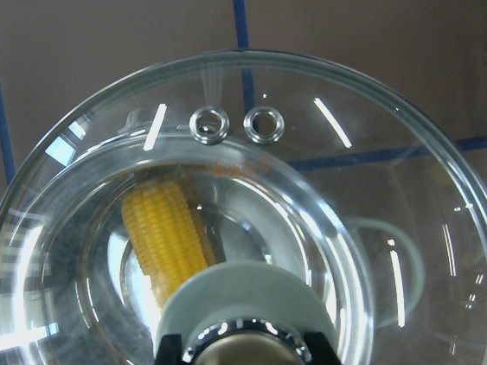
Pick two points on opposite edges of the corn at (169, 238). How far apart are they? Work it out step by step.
Real span ~ 4.9 cm
Edges: (136, 252), (202, 226)
Span in pixels = sqrt((202 - 136)**2 + (252 - 226)**2) = 71 px
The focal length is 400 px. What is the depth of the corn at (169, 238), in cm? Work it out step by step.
Distance = focal length * real span / span in pixels = 400 * 4.9 / 71 = 27.6 cm
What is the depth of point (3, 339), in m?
0.206
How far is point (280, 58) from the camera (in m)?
0.193
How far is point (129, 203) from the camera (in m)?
0.258
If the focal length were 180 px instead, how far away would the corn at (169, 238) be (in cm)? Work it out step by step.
Distance = focal length * real span / span in pixels = 180 * 4.9 / 71 = 12.4 cm
